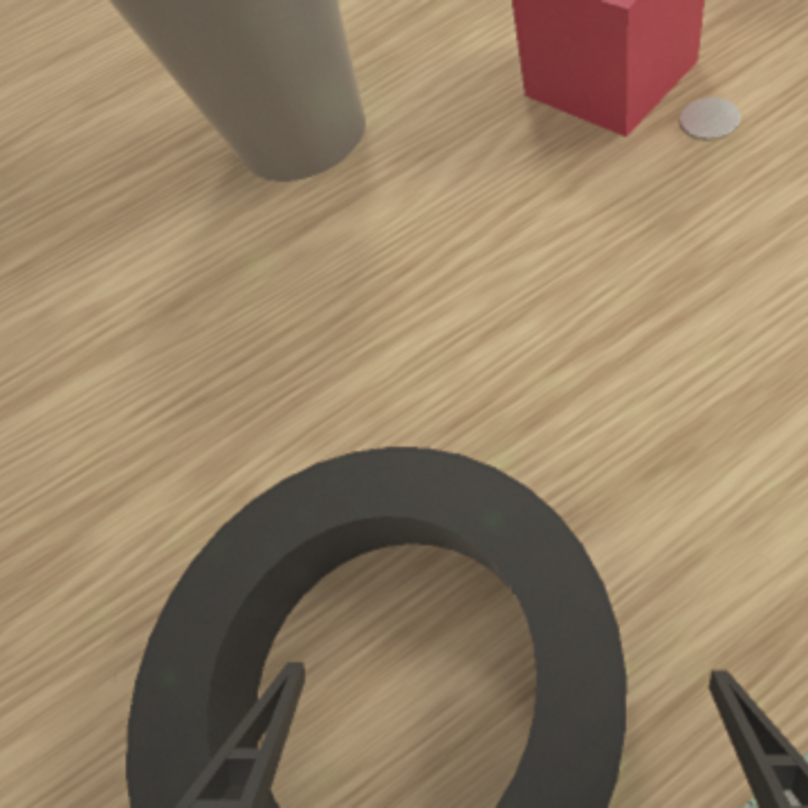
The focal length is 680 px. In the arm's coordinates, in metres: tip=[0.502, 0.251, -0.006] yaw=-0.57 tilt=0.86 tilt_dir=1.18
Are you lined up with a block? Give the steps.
Block: pixel (607, 54)
Where the gripper would land if it went straight down: (533, 695)
Error right in the picture ≈ 0.033 m
Error up in the picture ≈ 0.198 m
Picture right, in the arm's axes = (cos(yaw), sin(yaw)) = (cos(-0.57), sin(-0.57)) = (0.842, -0.540)
Picture up, in the arm's axes = (-sin(yaw), cos(yaw)) = (0.540, 0.842)
Move = error right · picture right + error up · picture up = 0.033 · (0.842, -0.540) + 0.198 · (0.540, 0.842) = (0.135, 0.149) m
Goal = tip + move = (0.502, 0.251) + (0.135, 0.149) = (0.637, 0.400) m
Length of the move = √(0.135² + 0.149²) = 0.201 m
Lined up (within 0.02 m)? 0.201 ≥ 0.02, so no
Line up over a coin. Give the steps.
Coin: pixel (710, 120)
Where the gripper would land if it went straight down: (533, 695)
Error right in the picture ≈ 0.070 m
Error up in the picture ≈ 0.195 m
Picture right, in the arm's axes = (cos(yaw), sin(yaw)) = (cos(-0.57), sin(-0.57)) = (0.842, -0.540)
Picture up, in the arm's axes = (-sin(yaw), cos(yaw)) = (0.540, 0.842)
Move = error right · picture right + error up · picture up = 0.070 · (0.842, -0.540) + 0.195 · (0.540, 0.842) = (0.164, 0.126) m
Goal = tip + move = (0.502, 0.251) + (0.164, 0.126) = (0.666, 0.377) m
Length of the move = √(0.164² + 0.126²) = 0.207 m
Already lined up (within 0.02 m)? 0.207 ≥ 0.02, so no
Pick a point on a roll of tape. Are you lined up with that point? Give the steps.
Roll of tape: pixel (349, 524)
Where the gripper would land if it went straight down: (533, 695)
Error right in the picture ≈ -0.044 m
Error up in the picture ≈ 0.039 m
Picture right, in the arm's axes = (cos(yaw), sin(yaw)) = (cos(-0.57), sin(-0.57)) = (0.842, -0.540)
Picture up, in the arm's axes = (-sin(yaw), cos(yaw)) = (0.540, 0.842)
Move = error right · picture right + error up · picture up = -0.044 · (0.842, -0.540) + 0.039 · (0.540, 0.842) = (-0.016, 0.057) m
Goal = tip + move = (0.502, 0.251) + (-0.016, 0.057) = (0.486, 0.308) m
Length of the move = √((-0.016)² + 0.057²) = 0.059 m
Lined up (within 0.02 m)? 0.059 ≥ 0.02, so no
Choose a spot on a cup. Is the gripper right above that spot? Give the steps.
Cup: pixel (261, 77)
Where the gripper would land if it went straight down: (533, 695)
Error right in the picture ≈ -0.082 m
Error up in the picture ≈ 0.187 m
Picture right, in the arm's axes = (cos(yaw), sin(yaw)) = (cos(-0.57), sin(-0.57)) = (0.842, -0.540)
Picture up, in the arm's axes = (-sin(yaw), cos(yaw)) = (0.540, 0.842)
Move = error right · picture right + error up · picture up = -0.082 · (0.842, -0.540) + 0.187 · (0.540, 0.842) = (0.032, 0.202) m
Goal = tip + move = (0.502, 0.251) + (0.032, 0.202) = (0.534, 0.453) m
Length of the move = √(0.032² + 0.202²) = 0.205 m
Lined up (within 0.02 m)? 0.205 ≥ 0.02, so no
